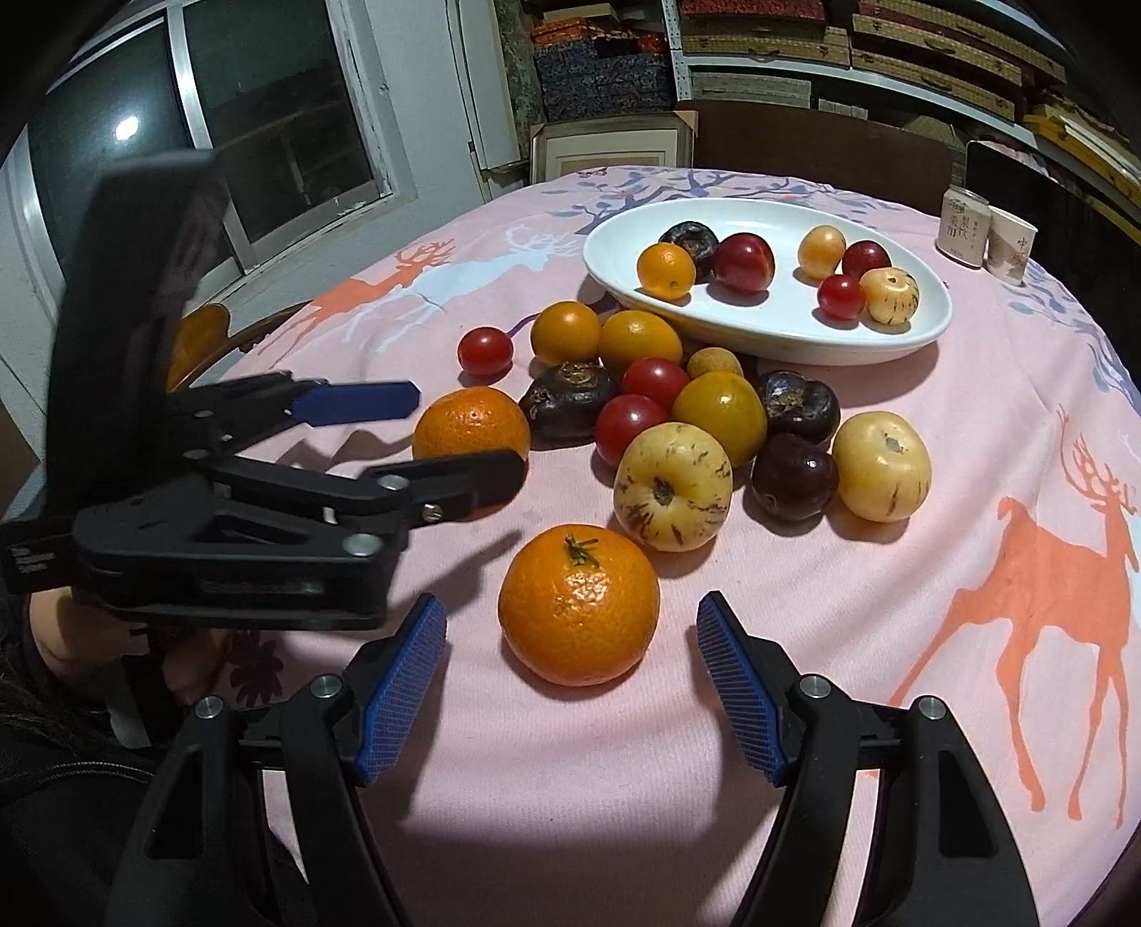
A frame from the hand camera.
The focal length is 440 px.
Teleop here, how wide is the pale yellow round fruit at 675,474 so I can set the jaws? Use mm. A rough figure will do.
37 millimeters
